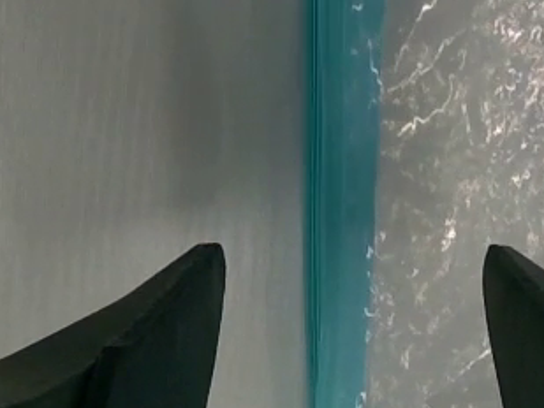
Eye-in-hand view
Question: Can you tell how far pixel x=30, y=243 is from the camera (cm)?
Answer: 16.6 cm

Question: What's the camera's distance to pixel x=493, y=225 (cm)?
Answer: 18.3 cm

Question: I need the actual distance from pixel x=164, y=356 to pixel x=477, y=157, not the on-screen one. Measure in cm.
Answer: 10.3 cm

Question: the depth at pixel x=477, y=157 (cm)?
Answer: 17.4 cm

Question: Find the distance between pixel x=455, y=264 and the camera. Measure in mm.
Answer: 186 mm

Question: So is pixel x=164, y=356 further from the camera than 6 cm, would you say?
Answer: Yes

